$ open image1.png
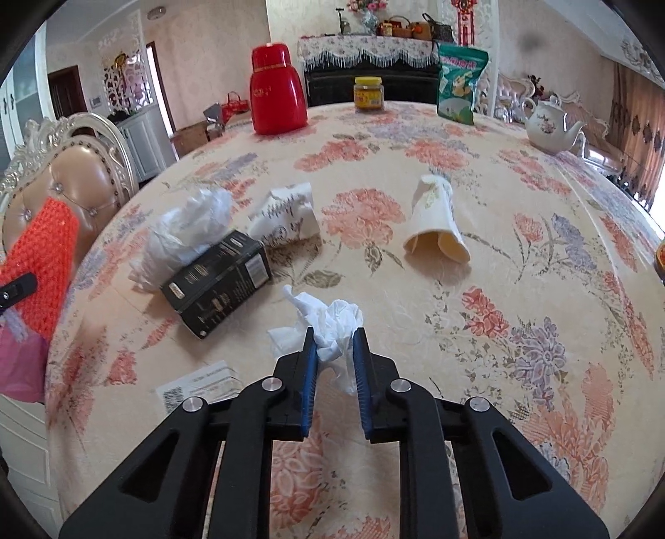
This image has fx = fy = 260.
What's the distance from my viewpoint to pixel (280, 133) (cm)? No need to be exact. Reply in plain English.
53 cm, roughly.
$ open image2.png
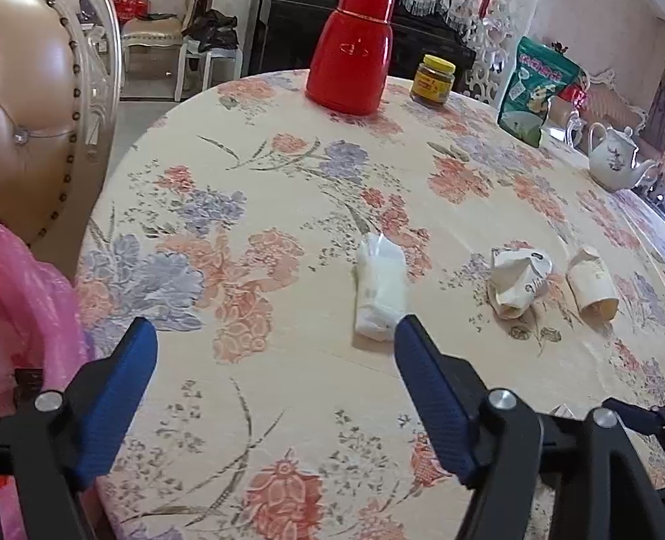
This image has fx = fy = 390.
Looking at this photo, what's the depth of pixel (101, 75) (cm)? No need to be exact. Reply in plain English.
39 cm from the camera.
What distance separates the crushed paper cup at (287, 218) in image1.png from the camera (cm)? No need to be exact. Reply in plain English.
Estimated at 22 cm.
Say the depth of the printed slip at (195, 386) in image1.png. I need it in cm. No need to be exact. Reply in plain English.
Roughly 14 cm from the viewpoint.
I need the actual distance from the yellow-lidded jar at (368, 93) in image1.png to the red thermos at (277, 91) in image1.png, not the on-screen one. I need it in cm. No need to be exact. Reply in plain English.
Best guess: 27 cm.
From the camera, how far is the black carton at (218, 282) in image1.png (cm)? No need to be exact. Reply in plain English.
Roughly 17 cm from the viewpoint.
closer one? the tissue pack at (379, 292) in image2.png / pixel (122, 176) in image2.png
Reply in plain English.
the tissue pack at (379, 292) in image2.png
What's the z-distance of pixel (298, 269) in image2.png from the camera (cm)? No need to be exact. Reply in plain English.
33 cm from the camera.
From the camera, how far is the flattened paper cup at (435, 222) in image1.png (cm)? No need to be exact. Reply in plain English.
20 cm.
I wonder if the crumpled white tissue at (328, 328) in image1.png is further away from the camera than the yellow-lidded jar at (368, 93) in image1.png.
No
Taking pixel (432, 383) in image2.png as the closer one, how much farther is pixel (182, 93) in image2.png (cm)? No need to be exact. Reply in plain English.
Depth difference is 219 cm.
